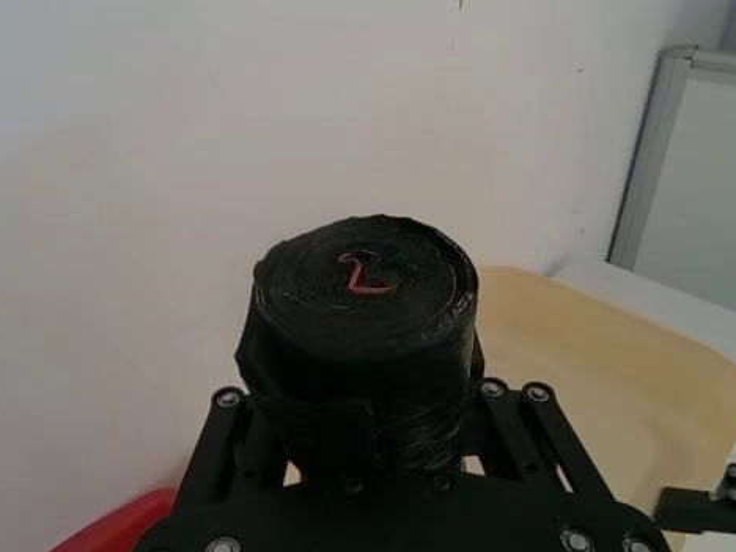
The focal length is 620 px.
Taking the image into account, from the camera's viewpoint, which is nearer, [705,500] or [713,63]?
[705,500]

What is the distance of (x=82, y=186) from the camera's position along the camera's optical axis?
27.2cm

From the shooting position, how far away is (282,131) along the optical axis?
13.47 inches

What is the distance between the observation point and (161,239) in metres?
0.312

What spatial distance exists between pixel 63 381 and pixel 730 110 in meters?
0.765

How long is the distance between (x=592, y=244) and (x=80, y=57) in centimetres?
69.4

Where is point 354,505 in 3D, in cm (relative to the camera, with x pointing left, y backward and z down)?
(0.2, -11.2, 4.1)

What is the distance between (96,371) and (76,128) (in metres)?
0.124

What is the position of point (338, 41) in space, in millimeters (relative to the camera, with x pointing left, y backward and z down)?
(16, -346, -132)

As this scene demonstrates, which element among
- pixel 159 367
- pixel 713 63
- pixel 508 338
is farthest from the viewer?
pixel 713 63

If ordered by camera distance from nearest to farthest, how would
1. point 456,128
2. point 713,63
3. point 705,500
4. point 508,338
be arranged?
point 705,500 → point 456,128 → point 508,338 → point 713,63

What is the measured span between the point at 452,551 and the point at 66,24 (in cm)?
23.9

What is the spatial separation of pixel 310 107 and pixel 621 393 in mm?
343

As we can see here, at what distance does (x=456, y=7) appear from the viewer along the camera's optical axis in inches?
16.18

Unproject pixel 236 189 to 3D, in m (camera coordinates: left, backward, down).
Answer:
(0.071, -0.334, -0.047)

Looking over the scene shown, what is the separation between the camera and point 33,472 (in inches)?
12.17

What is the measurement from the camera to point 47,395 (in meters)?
0.298

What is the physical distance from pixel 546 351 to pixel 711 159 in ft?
1.343

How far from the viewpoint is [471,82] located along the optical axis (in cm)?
45.9

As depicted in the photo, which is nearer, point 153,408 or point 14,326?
point 14,326

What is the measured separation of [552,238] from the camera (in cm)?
70.3

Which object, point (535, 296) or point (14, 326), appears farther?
point (535, 296)

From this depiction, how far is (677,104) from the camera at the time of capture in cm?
76.0
